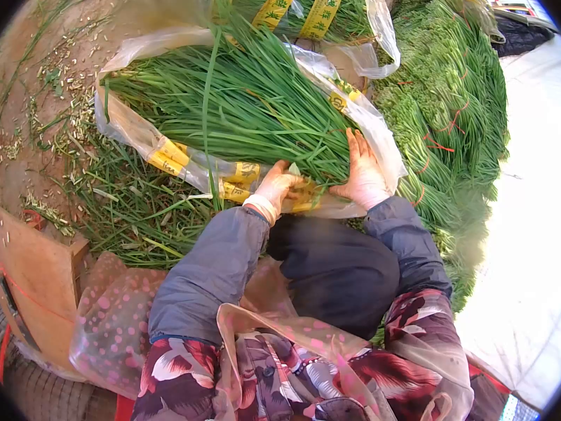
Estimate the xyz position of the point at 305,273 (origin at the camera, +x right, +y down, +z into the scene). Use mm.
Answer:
(38, 96, 320)

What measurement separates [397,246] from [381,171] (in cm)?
15.3

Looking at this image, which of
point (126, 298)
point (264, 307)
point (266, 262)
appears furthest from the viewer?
point (266, 262)

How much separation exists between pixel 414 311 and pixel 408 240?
4.67 inches

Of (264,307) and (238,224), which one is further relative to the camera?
(264,307)

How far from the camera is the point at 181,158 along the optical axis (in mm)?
352

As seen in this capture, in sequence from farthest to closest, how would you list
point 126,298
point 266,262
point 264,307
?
point 266,262 > point 264,307 > point 126,298

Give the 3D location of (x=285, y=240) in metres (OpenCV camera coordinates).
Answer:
(0.009, 0.059, 0.416)

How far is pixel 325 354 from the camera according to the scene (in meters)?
0.184

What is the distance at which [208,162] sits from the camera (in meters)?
0.367

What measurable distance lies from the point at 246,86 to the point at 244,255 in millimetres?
298

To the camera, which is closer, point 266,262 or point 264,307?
point 264,307

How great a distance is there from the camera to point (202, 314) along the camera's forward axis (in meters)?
0.209

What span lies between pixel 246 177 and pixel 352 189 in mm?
203

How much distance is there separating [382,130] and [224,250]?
1.159 ft

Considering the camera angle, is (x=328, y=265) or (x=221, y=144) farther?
(x=221, y=144)

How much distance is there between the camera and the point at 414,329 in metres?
0.199

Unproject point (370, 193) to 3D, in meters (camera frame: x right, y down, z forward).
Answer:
(0.164, -0.030, 0.367)

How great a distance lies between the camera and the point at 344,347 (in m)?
0.208

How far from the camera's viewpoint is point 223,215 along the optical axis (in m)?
0.300

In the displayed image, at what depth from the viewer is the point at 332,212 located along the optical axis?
427 millimetres

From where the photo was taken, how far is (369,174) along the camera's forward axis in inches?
14.61

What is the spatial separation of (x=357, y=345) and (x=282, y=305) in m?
0.192
